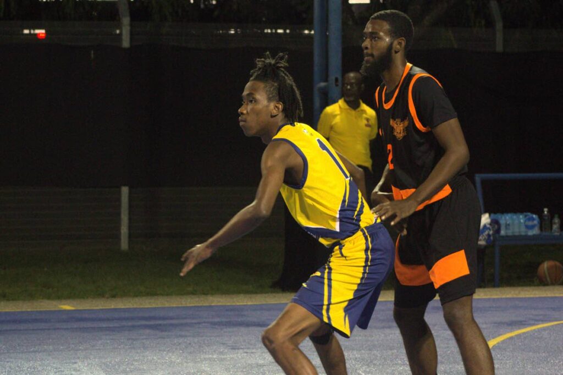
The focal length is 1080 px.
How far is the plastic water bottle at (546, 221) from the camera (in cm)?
1288.3
